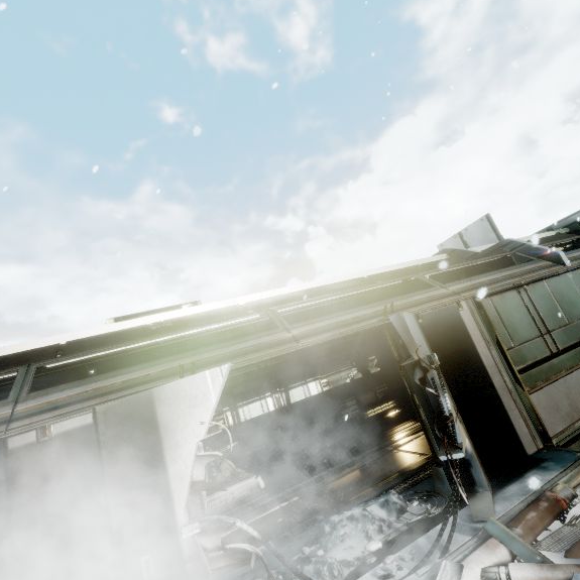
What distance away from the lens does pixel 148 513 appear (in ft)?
10.4

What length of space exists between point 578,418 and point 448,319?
2.83 metres

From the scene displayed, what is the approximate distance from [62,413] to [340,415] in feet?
36.5

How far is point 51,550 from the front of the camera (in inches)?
126

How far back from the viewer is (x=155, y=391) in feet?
11.3

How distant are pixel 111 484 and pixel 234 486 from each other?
23.8 feet

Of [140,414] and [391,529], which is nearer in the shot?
[140,414]

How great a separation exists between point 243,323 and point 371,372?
955cm

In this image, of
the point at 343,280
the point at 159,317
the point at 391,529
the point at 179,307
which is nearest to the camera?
the point at 391,529

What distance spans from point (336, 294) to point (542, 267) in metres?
5.25

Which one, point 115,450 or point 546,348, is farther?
point 546,348

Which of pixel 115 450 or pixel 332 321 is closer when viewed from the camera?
pixel 115 450

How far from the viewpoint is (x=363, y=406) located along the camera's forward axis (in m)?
12.6

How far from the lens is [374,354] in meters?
14.5

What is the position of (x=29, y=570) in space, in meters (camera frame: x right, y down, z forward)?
(-2.51, 2.70, 3.12)

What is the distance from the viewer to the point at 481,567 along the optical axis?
341 cm

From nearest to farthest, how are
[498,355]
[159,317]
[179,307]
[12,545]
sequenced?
1. [12,545]
2. [498,355]
3. [159,317]
4. [179,307]

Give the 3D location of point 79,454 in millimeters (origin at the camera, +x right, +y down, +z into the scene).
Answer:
(-2289, 1789, 3503)

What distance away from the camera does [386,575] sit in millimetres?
3643

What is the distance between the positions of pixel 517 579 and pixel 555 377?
4.01 metres

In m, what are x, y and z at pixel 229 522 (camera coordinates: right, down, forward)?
(-0.59, 2.27, 3.18)

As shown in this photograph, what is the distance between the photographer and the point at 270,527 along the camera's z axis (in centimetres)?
702

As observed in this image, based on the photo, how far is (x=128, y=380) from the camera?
4173 mm
